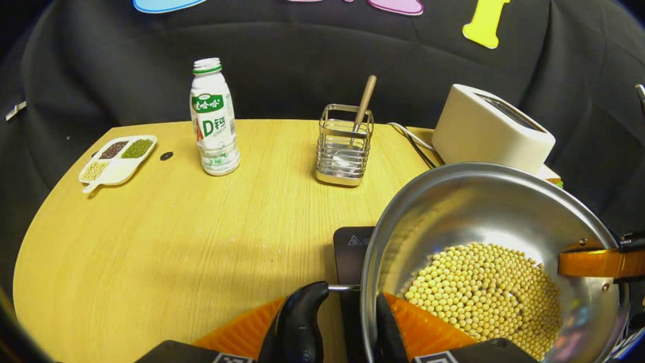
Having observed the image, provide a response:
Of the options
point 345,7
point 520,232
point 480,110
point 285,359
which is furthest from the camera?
point 345,7

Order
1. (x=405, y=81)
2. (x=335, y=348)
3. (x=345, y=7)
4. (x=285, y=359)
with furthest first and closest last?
(x=405, y=81) → (x=345, y=7) → (x=335, y=348) → (x=285, y=359)

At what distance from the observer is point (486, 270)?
189 mm

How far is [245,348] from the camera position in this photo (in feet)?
0.241

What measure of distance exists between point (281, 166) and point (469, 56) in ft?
2.159

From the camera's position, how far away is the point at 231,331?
0.285 ft

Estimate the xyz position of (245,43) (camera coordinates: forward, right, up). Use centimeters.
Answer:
(48.9, -19.1, 38.2)

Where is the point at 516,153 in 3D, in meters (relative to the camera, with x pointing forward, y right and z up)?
(0.255, 0.264, 0.045)

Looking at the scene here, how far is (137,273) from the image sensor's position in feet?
0.709

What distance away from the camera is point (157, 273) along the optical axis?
0.734 ft

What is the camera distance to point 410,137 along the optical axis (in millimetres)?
510

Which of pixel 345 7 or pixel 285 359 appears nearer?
pixel 285 359

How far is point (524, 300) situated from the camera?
149 mm

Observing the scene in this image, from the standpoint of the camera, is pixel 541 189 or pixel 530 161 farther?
pixel 530 161

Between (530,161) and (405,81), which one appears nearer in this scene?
(530,161)

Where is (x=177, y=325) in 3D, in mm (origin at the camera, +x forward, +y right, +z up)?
(179, -154, -168)

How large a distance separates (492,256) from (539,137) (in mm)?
205

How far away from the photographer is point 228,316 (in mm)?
201

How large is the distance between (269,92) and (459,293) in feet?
2.021

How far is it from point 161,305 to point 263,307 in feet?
0.592

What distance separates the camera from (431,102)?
65.4 centimetres

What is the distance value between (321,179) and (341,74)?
0.378 meters

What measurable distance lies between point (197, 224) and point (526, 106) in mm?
1083
